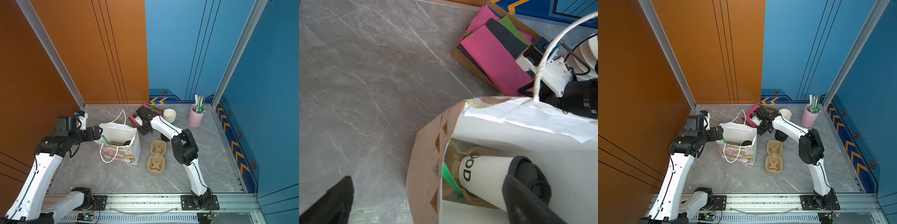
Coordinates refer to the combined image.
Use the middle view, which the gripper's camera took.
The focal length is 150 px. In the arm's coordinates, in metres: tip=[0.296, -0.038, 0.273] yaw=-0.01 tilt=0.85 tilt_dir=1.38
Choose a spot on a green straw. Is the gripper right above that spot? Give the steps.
Green straw: at (450, 181)
Going straight down, the gripper lands at: (403, 167)
Error right in the image ≈ 0.085 m
Error up in the image ≈ -0.021 m
Image right, in the arm's axes = (cos(yaw), sin(yaw)) = (cos(-0.01), sin(-0.01)) = (1.000, -0.010)
Image up, in the arm's axes = (-sin(yaw), cos(yaw)) = (0.010, 1.000)
Move = error right × image right + error up × image up = 0.085 × (1.000, -0.010) + (-0.021) × (0.010, 1.000) = (0.085, -0.022) m
New position = tip + move = (0.296, -0.038) + (0.085, -0.022) = (0.381, -0.060) m
Distance to move = √(0.085² + (-0.022)²) = 0.088 m
Lined up (within 0.02 m)? 0.088 ≥ 0.02, so no
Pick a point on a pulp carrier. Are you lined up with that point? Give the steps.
Pulp carrier: at (453, 152)
Going straight down, the gripper lands at: (403, 167)
Error right in the image ≈ 0.106 m
Error up in the image ≈ 0.028 m
Image right, in the arm's axes = (cos(yaw), sin(yaw)) = (cos(-0.01), sin(-0.01)) = (1.000, -0.010)
Image up, in the arm's axes = (-sin(yaw), cos(yaw)) = (0.010, 1.000)
Move = error right × image right + error up × image up = 0.106 × (1.000, -0.010) + 0.028 × (0.010, 1.000) = (0.106, 0.027) m
New position = tip + move = (0.296, -0.038) + (0.106, 0.027) = (0.402, -0.011) m
Distance to move = √(0.106² + 0.027²) = 0.109 m
Lined up (within 0.02 m)? 0.109 ≥ 0.02, so no
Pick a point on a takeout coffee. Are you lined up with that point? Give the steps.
Takeout coffee: at (485, 174)
Going straight down, the gripper lands at: (403, 167)
Error right in the image ≈ 0.131 m
Error up in the image ≈ -0.008 m
Image right, in the arm's axes = (cos(yaw), sin(yaw)) = (cos(-0.01), sin(-0.01)) = (1.000, -0.010)
Image up, in the arm's axes = (-sin(yaw), cos(yaw)) = (0.010, 1.000)
Move = error right × image right + error up × image up = 0.131 × (1.000, -0.010) + (-0.008) × (0.010, 1.000) = (0.131, -0.009) m
New position = tip + move = (0.296, -0.038) + (0.131, -0.009) = (0.427, -0.047) m
Distance to move = √(0.131² + (-0.009)²) = 0.131 m
Lined up (within 0.02 m)? 0.131 ≥ 0.02, so no
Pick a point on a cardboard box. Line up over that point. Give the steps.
Cardboard box: at (464, 61)
Going straight down, the gripper lands at: (403, 167)
Error right in the image ≈ 0.155 m
Error up in the image ≈ 0.256 m
Image right, in the arm's axes = (cos(yaw), sin(yaw)) = (cos(-0.01), sin(-0.01)) = (1.000, -0.010)
Image up, in the arm's axes = (-sin(yaw), cos(yaw)) = (0.010, 1.000)
Move = error right × image right + error up × image up = 0.155 × (1.000, -0.010) + 0.256 × (0.010, 1.000) = (0.158, 0.254) m
New position = tip + move = (0.296, -0.038) + (0.158, 0.254) = (0.454, 0.216) m
Distance to move = √(0.158² + 0.254²) = 0.299 m
Lined up before the move (within 0.02 m)? 0.299 ≥ 0.02, so no
